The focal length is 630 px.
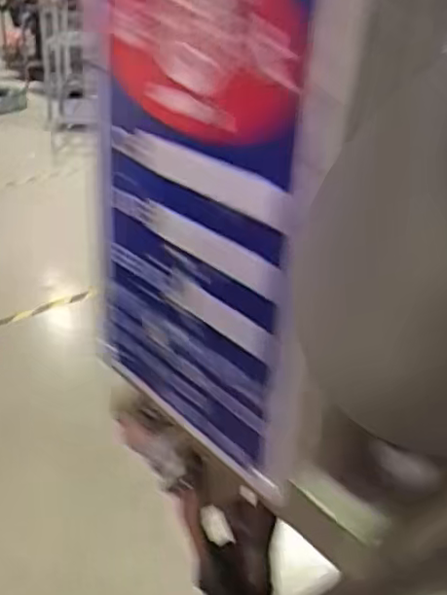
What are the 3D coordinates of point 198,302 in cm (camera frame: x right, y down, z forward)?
(-0.6, 0.1, 13.5)

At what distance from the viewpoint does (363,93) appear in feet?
0.311

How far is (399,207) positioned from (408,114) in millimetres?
16

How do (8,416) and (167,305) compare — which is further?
(8,416)

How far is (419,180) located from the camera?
0.104m

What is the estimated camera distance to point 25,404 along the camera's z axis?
2655 millimetres

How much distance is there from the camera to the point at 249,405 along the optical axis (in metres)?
0.132

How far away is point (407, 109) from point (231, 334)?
0.055 meters

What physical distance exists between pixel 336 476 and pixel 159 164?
0.242 ft

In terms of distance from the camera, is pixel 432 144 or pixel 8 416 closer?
pixel 432 144

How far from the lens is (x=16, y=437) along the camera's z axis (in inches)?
104.63

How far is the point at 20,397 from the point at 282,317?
271.1 centimetres

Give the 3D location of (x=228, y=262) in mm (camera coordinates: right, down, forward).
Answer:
(1, -7, 125)

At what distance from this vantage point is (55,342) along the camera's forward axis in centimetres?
257.8

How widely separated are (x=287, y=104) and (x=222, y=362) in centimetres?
5.7

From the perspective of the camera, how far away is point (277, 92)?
0.103 meters

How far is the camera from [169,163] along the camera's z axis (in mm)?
130

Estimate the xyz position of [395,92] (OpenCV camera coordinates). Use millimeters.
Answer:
(25, -30, 95)

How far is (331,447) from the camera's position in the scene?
12.3 centimetres

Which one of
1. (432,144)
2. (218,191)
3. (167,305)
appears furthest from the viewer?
(167,305)

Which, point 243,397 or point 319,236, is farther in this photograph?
point 243,397

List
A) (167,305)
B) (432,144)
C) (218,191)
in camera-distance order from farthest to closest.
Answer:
(167,305) > (218,191) > (432,144)

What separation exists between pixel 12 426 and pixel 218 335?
2.733 meters
